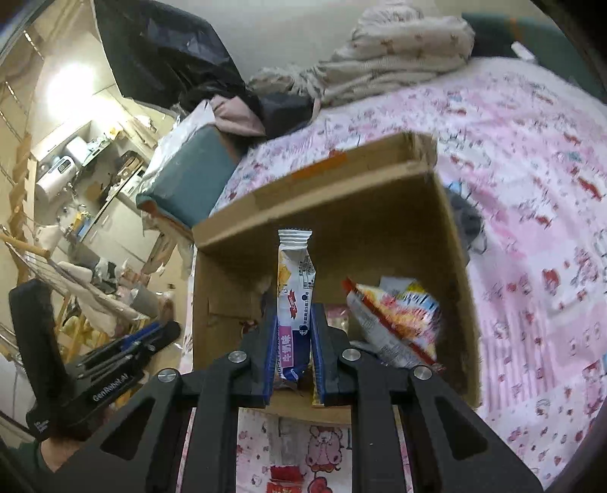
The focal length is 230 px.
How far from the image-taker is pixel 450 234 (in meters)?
0.144

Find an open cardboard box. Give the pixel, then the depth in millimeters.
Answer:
[326, 197], 198 millimeters

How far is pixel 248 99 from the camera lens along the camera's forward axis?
868 millimetres

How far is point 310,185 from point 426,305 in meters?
0.277

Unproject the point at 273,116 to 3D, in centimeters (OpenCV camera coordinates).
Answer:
(-7.6, -50.6, 76.5)

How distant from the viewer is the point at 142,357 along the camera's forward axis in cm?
13.6

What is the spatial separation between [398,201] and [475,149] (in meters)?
0.278

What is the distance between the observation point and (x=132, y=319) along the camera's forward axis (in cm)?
128.0

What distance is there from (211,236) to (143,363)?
20.1cm

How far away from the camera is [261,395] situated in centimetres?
6.3

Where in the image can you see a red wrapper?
[284, 476]

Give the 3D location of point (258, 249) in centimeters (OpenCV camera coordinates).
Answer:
(-4.4, -0.4, 28.6)

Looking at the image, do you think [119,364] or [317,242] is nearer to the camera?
[119,364]

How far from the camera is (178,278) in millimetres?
1652

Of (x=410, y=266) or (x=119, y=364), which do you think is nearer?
(x=119, y=364)

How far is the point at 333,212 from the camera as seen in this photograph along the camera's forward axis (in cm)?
21.4

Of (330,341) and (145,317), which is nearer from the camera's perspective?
(330,341)

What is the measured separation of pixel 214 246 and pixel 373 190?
19.2 cm

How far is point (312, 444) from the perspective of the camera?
202mm
